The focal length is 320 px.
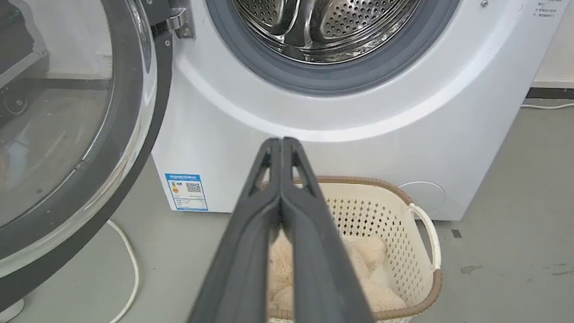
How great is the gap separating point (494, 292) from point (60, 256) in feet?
2.230

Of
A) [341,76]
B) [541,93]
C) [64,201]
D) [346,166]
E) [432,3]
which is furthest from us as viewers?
[541,93]

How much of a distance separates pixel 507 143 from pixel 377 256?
0.592 metres

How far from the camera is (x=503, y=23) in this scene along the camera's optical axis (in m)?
0.396

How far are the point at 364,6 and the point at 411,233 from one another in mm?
511

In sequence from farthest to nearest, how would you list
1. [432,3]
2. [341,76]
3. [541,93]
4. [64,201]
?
[541,93] → [341,76] → [432,3] → [64,201]

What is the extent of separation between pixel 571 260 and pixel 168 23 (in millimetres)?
842

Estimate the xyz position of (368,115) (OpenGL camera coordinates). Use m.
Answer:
(0.131, 0.075, -0.513)

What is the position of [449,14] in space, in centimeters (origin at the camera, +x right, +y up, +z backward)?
(21.5, 19.4, -40.0)

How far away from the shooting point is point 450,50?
43.4 cm

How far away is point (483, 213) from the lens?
717mm

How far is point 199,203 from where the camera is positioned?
0.667 meters

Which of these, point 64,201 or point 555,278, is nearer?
point 64,201

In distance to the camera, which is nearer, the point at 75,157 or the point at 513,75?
the point at 75,157

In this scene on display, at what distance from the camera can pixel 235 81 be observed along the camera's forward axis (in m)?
0.489

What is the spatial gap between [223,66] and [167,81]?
0.312 feet

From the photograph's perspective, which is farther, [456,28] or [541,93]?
[541,93]

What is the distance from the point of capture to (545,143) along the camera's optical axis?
882 mm

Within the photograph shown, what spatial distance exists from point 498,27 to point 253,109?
0.371 m

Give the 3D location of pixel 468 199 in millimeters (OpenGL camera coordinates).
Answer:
(349, -73, -617)

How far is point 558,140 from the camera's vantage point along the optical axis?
887 millimetres

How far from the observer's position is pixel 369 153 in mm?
548

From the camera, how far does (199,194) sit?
2.124 ft
